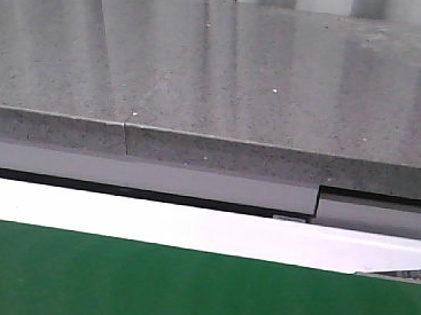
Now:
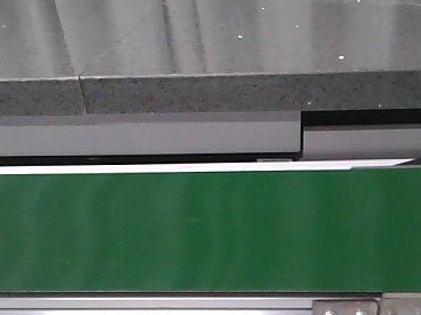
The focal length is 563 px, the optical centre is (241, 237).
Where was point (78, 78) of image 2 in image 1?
[124, 124]
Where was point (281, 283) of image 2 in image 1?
out of view
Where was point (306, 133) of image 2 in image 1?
[322, 201]
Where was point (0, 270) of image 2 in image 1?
out of view
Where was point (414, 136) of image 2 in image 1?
[418, 220]
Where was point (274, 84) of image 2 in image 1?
[300, 159]
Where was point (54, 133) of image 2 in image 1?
[93, 165]
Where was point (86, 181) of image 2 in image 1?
[124, 247]
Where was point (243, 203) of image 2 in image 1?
[258, 297]
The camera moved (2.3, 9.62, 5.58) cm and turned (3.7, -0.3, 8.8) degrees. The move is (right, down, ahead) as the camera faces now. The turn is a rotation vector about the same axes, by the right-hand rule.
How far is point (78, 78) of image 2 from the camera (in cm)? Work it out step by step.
Same point in image 1: (124, 124)
Lens distortion: small
With the camera's turn undone = (124, 124) rotated by (-3.7, 0.3, -8.8) degrees = (115, 180)
Shift in y = 180 − 78 = 102 px
Pixels from centre = 180 − 237 = -57 px
Depth = (focal length × move down − pixels from centre × move ahead) ÷ shift = (563 × 9.62 − (-57) × 5.58) ÷ 102 = (5416.06 − (-318.06)) ÷ 102 = 5734.12 ÷ 102 = 56.2 cm
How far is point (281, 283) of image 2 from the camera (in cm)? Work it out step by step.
Same point in image 1: out of view, so can't triangulate
Depth ≈ 30.1 cm
